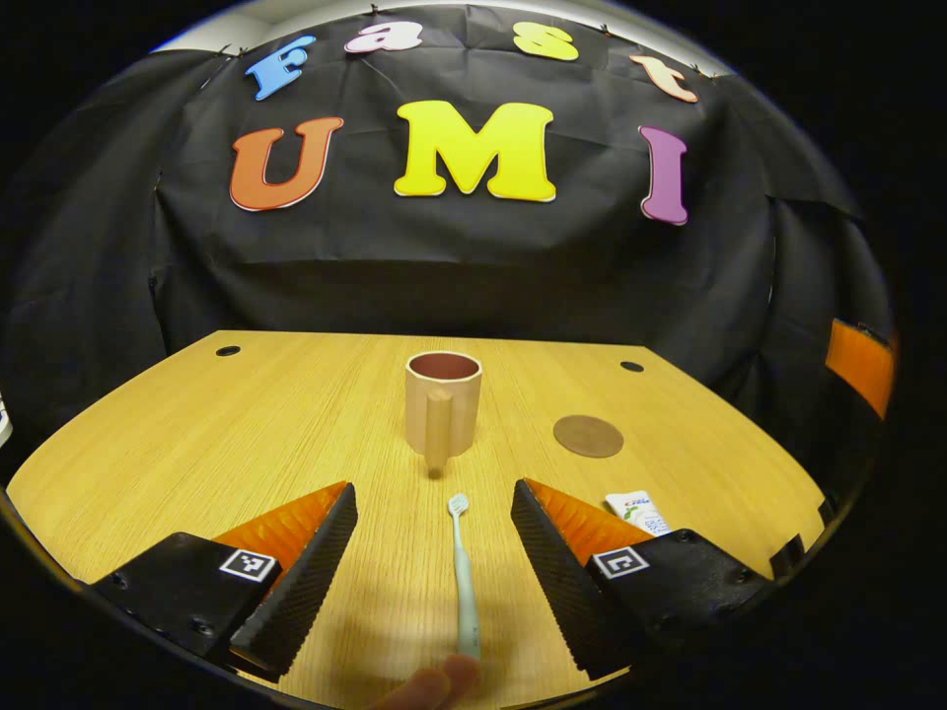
Operator: Planning a pinch grasp on the beige cup: how wide is it in inches? Answer in a sentence.
Robot: That'd be about 2.7 inches.
Operator: At what distance from the camera does the beige cup appear in inches? Answer in a sentence.
Robot: It's about 10.2 inches away.
Operator: From the camera, how far is the toothpaste tube in inches? Tell me briefly.
Robot: Approximately 8.5 inches.
